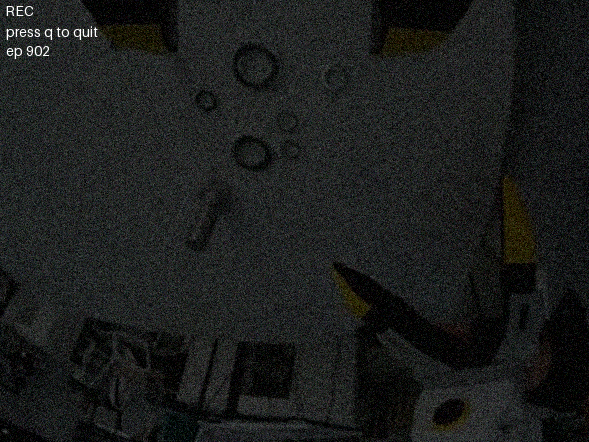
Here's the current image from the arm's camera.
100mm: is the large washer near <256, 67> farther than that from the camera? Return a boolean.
True
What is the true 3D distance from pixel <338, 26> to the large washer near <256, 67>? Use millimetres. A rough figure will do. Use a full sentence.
The vector from pixel <338, 26> to the large washer near <256, 67> has a length of 62mm.
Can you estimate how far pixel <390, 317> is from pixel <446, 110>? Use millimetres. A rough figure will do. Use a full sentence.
As the crow flies, pixel <446, 110> to pixel <390, 317> is 158mm.
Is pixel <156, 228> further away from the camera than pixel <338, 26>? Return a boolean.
True
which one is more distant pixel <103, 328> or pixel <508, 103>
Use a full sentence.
As for pixel <103, 328> and pixel <508, 103>, the farther away is pixel <103, 328>.
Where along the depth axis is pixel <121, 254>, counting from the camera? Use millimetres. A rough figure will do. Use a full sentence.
The estimated depth of pixel <121, 254> from the camera is 392mm.
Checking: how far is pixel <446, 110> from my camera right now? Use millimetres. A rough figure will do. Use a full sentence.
Seen from the camera, pixel <446, 110> lies at a depth of 196mm.
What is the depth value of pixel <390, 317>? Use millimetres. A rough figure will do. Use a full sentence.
Pixel <390, 317> appears at a camera distance of 212mm.
